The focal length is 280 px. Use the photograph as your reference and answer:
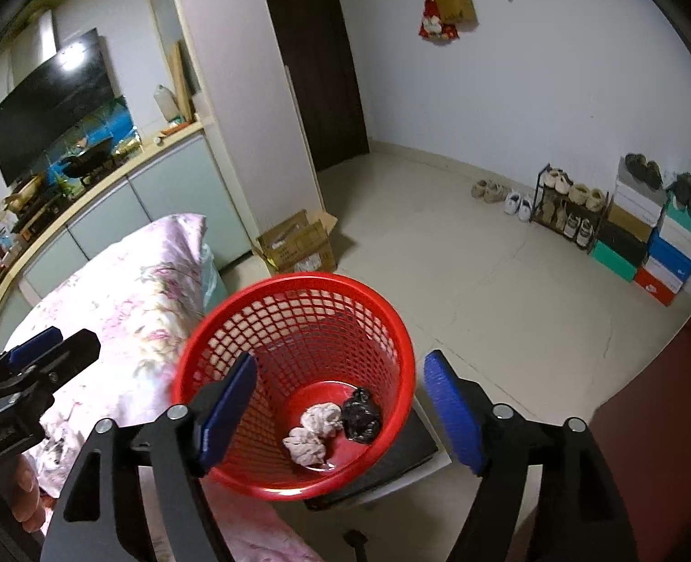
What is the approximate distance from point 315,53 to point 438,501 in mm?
2515

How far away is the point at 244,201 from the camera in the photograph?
3.437 feet

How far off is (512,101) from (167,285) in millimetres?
1762

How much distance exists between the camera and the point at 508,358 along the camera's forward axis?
0.814 m

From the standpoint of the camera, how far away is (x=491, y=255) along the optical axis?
116.4cm

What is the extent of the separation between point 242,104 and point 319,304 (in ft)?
2.916

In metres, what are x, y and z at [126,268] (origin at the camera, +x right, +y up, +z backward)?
(-0.346, 0.022, -0.344)

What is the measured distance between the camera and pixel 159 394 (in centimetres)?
18.5

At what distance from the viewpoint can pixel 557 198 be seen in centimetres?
110.4

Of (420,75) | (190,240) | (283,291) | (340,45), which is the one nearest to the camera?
(283,291)

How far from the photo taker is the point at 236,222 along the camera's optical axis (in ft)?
4.300

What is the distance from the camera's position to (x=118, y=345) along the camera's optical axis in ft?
0.738

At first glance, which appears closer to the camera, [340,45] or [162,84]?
[162,84]

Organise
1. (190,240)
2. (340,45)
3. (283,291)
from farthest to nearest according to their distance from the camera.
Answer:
(340,45)
(190,240)
(283,291)

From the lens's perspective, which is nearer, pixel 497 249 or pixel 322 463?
pixel 322 463

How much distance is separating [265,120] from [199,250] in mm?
697

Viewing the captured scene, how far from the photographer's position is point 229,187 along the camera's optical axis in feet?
3.723

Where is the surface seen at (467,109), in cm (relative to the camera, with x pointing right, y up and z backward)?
(77.5, 108.7, -141.3)

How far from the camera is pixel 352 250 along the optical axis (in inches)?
53.52

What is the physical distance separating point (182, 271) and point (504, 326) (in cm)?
100.4

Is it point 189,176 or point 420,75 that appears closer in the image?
point 189,176

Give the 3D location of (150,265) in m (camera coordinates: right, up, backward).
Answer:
(-0.276, 0.023, -0.327)

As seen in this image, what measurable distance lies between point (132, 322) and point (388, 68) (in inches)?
85.45
